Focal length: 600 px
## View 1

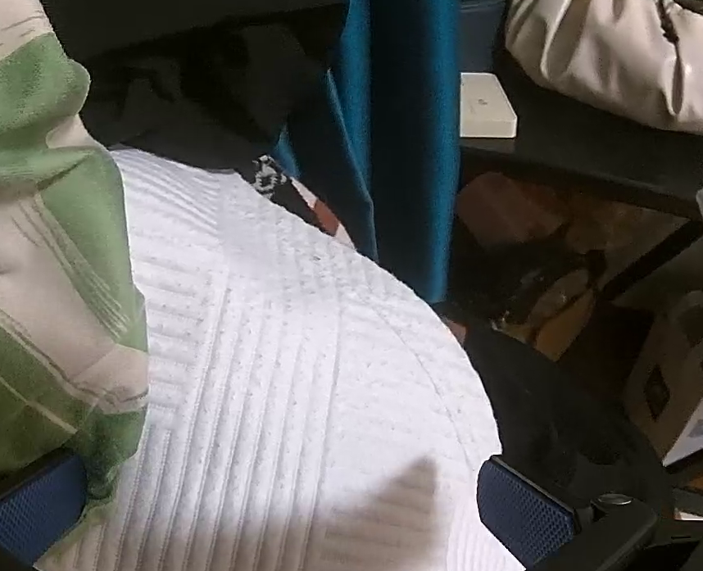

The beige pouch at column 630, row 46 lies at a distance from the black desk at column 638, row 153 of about 78 millimeters.
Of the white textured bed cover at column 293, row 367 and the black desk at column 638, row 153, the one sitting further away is the black desk.
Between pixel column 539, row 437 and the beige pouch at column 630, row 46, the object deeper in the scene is the beige pouch at column 630, row 46.
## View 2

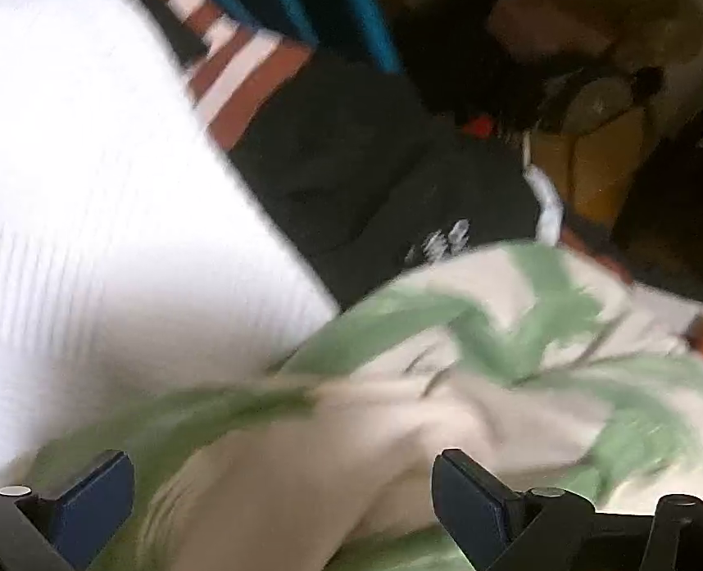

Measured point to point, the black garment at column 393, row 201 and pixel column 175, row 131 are 103 millimeters apart.
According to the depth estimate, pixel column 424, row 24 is 770 millimeters from the camera.
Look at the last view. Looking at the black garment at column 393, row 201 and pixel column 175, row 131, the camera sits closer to pixel column 175, row 131.
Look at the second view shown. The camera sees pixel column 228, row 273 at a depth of 232 millimeters.
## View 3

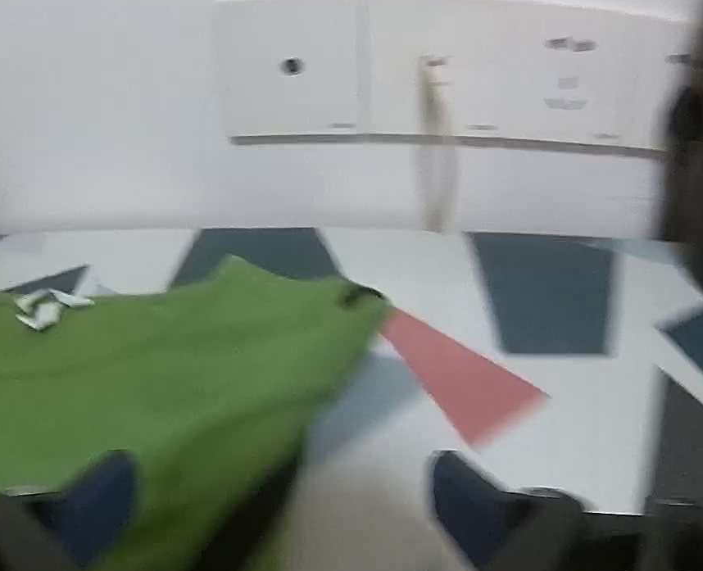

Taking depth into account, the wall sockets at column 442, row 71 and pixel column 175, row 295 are 205 millimeters apart.
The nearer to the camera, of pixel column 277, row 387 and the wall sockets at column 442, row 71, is pixel column 277, row 387.
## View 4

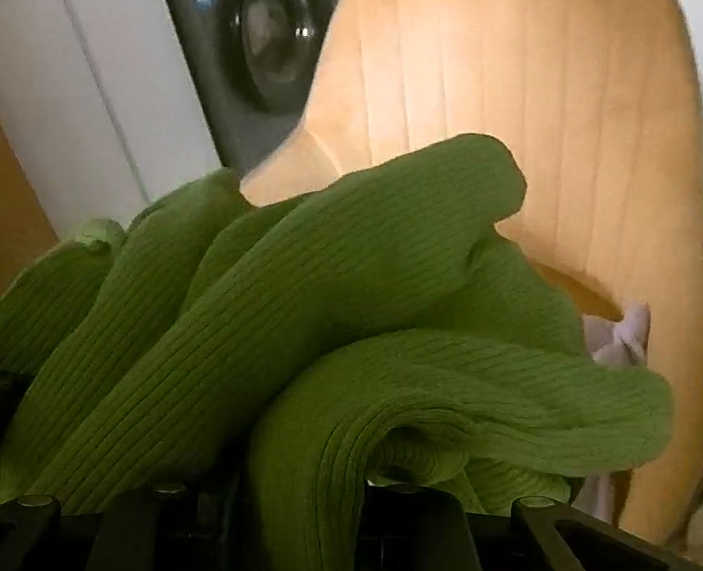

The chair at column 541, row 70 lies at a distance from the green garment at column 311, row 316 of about 601 millimeters.
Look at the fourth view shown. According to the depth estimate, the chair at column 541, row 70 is 616 millimeters from the camera.
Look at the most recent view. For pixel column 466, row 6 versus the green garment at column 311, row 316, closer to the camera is the green garment at column 311, row 316.
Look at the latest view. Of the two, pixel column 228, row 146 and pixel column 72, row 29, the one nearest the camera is pixel column 72, row 29.
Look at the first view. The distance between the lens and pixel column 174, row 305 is 148 millimeters.
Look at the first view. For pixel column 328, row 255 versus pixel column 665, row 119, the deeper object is pixel column 665, row 119.
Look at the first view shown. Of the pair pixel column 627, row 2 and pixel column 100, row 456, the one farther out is pixel column 627, row 2.
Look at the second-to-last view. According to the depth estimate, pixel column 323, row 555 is 214 millimeters from the camera.
